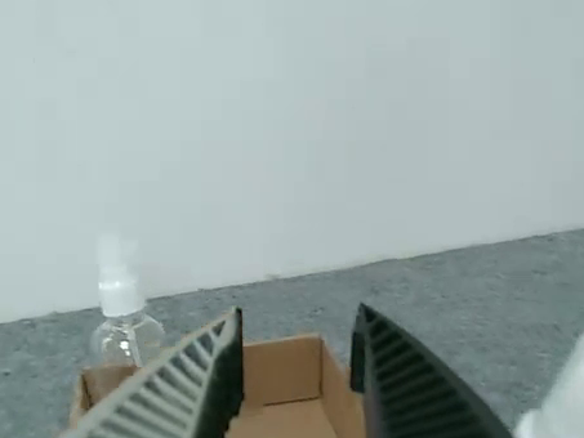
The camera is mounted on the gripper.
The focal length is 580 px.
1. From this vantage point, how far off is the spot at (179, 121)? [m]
0.473
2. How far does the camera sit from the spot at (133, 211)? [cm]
48.8
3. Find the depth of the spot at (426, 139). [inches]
22.5
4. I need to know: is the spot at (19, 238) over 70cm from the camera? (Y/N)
N.
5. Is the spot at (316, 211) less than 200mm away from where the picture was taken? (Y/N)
N.
